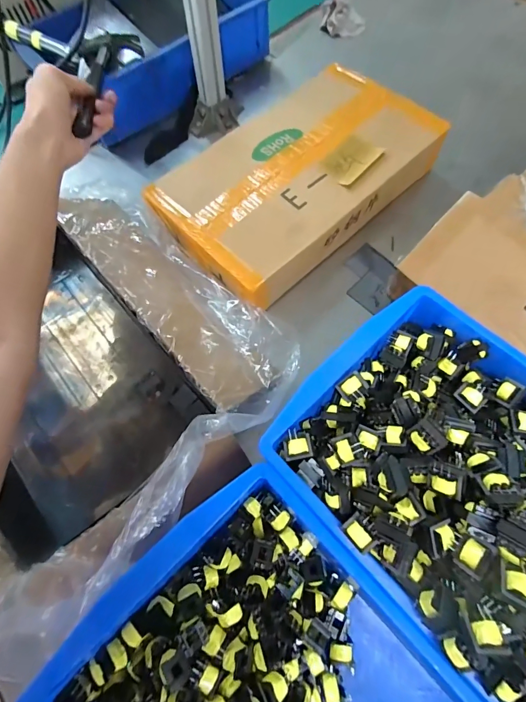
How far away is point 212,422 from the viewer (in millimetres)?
296

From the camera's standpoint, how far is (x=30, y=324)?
267 millimetres

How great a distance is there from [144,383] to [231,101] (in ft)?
1.61

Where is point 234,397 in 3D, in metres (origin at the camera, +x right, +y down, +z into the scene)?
(-0.027, 0.044, 0.344)

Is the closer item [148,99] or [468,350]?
[468,350]

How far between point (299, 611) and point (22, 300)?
13.11 inches

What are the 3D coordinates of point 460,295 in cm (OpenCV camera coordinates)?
(20.2, -5.7, 36.7)

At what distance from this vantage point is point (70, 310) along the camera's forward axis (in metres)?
0.46

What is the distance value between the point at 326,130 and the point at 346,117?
0.102ft

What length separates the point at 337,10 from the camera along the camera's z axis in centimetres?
66.0

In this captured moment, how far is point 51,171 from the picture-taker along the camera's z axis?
0.36 metres

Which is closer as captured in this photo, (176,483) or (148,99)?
(176,483)

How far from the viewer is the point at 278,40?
65.5cm

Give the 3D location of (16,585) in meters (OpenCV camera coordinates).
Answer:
(-0.184, 0.174, 0.273)

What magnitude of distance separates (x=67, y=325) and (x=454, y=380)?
447 mm

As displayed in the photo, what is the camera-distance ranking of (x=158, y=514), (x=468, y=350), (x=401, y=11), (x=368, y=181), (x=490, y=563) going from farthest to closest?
(x=401, y=11)
(x=368, y=181)
(x=468, y=350)
(x=158, y=514)
(x=490, y=563)

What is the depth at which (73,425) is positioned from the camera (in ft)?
1.33

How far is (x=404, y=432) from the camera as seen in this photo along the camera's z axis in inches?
11.31

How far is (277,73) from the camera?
0.65m

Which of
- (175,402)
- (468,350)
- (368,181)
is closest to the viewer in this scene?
(468,350)

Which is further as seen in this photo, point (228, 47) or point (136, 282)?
point (228, 47)

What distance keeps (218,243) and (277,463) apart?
24.9cm

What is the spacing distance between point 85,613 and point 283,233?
386 millimetres
